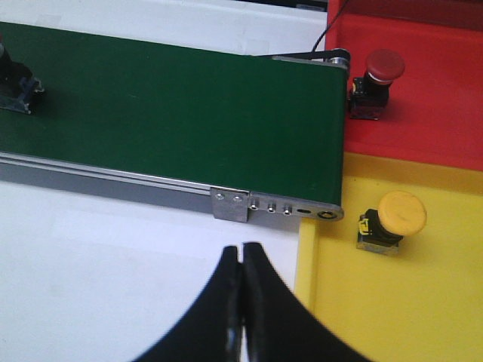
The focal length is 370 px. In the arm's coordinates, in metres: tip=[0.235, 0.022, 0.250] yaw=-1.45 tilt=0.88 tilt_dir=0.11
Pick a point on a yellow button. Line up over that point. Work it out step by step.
Yellow button: pixel (401, 211)
Where the gripper would land: (245, 347)
Error right in the picture ≈ 0.126 m
Error up in the picture ≈ 0.090 m
Picture right, in the arm's axes = (cos(yaw), sin(yaw)) = (cos(-1.45), sin(-1.45)) = (0.121, -0.993)
Picture up, in the arm's axes = (-sin(yaw), cos(yaw)) = (0.993, 0.121)
Move = error right × picture right + error up × picture up = 0.126 × (0.121, -0.993) + 0.090 × (0.993, 0.121) = (0.105, -0.114) m
Target = tip + move = (0.235, 0.022) + (0.105, -0.114) = (0.340, -0.092) m
Distance to move = √(0.105² + (-0.114)²) = 0.155 m
Already lined up (within 0.02 m)? 0.155 ≥ 0.02, so no
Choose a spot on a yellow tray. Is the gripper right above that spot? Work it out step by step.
Yellow tray: pixel (410, 305)
Where the gripper would land: (245, 347)
Error right in the picture ≈ 0.148 m
Error up in the picture ≈ 0.032 m
Picture right, in the arm's axes = (cos(yaw), sin(yaw)) = (cos(-1.45), sin(-1.45)) = (0.121, -0.993)
Picture up, in the arm's axes = (-sin(yaw), cos(yaw)) = (0.993, 0.121)
Move = error right × picture right + error up × picture up = 0.148 × (0.121, -0.993) + 0.032 × (0.993, 0.121) = (0.050, -0.143) m
Target = tip + move = (0.235, 0.022) + (0.050, -0.143) = (0.285, -0.121) m
Distance to move = √(0.050² + (-0.143)²) = 0.151 m
Lined up (within 0.02 m)? 0.151 ≥ 0.02, so no
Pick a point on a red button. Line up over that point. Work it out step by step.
Red button: pixel (385, 64)
Where the gripper would land: (245, 347)
Error right in the picture ≈ 0.141 m
Error up in the picture ≈ 0.243 m
Picture right, in the arm's axes = (cos(yaw), sin(yaw)) = (cos(-1.45), sin(-1.45)) = (0.121, -0.993)
Picture up, in the arm's axes = (-sin(yaw), cos(yaw)) = (0.993, 0.121)
Move = error right × picture right + error up × picture up = 0.141 × (0.121, -0.993) + 0.243 × (0.993, 0.121) = (0.258, -0.111) m
Target = tip + move = (0.235, 0.022) + (0.258, -0.111) = (0.493, -0.089) m
Distance to move = √(0.258² + (-0.111)²) = 0.281 m
Already lined up (within 0.02 m)? 0.281 ≥ 0.02, so no
